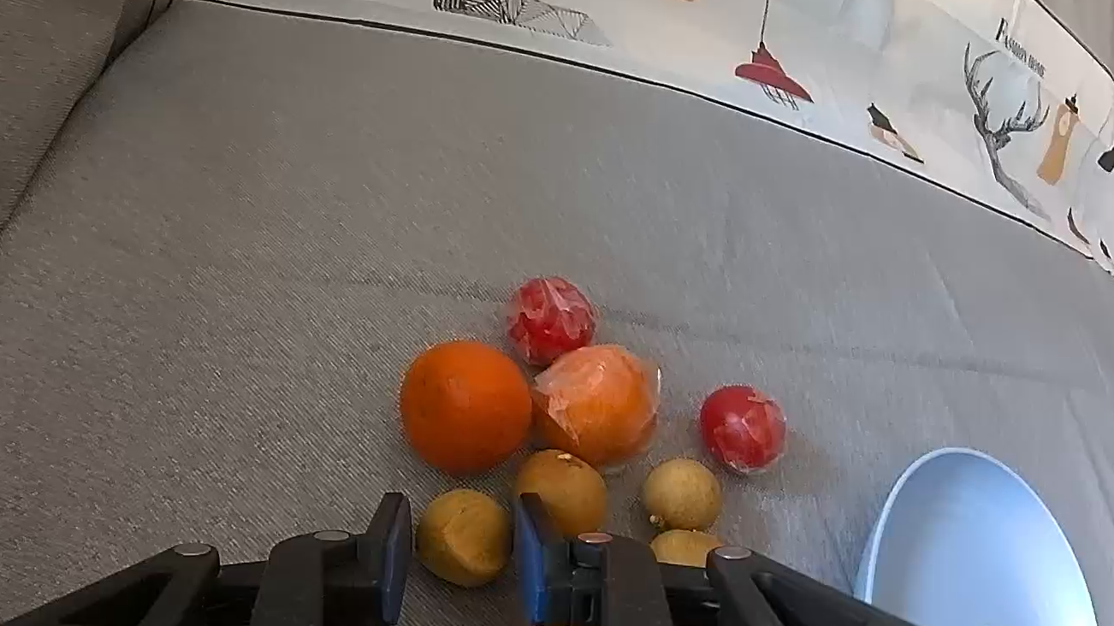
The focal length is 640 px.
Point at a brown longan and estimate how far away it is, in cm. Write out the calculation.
Location: (464, 538)
Opposite edges: (464, 488), (464, 587)
Size in pixels = 587 - 488 = 99 px
Real size ≈ 2.6 cm
Distance = focal length · real size / size in pixels = 640 · 2.6 / 99 = 16.8 cm
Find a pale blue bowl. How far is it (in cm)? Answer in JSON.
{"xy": [980, 555], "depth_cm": 21.3}
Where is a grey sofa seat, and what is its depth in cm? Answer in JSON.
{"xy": [227, 298], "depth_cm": 20.6}
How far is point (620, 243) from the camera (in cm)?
27.6
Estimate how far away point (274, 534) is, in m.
0.165
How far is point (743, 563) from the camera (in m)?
0.090
